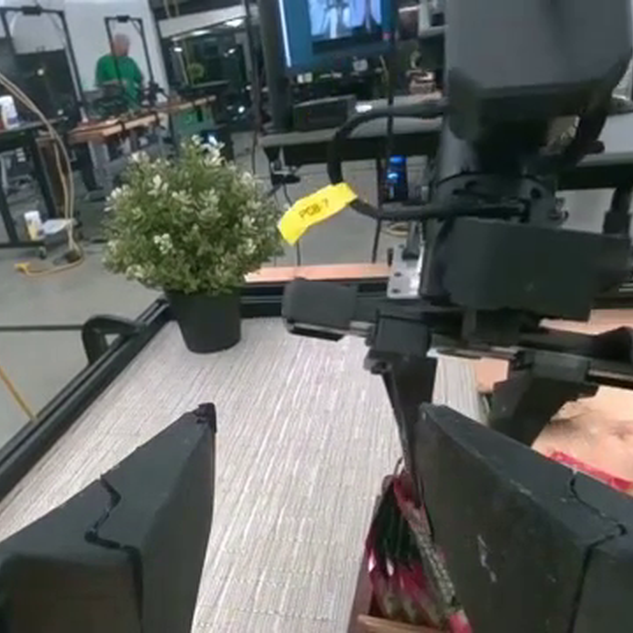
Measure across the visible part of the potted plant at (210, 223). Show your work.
True size ≈ 14.9 cm
Opposite edges: (148, 286), (255, 179)
Size in pixels = √((255 − 148)² + (286 − 179)²) = 151 px
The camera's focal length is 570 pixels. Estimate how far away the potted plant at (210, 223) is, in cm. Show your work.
Depth = focal length × true size / size in pixels = 570 × 14.9 / 151 = 56.2 cm
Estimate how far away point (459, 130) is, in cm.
23.1
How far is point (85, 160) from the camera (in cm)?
466.8
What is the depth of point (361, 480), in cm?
41.0
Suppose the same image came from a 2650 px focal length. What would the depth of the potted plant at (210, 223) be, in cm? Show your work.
Depth = focal length × true size / size in pixels = 2650 × 14.9 / 151 = 261.5 cm
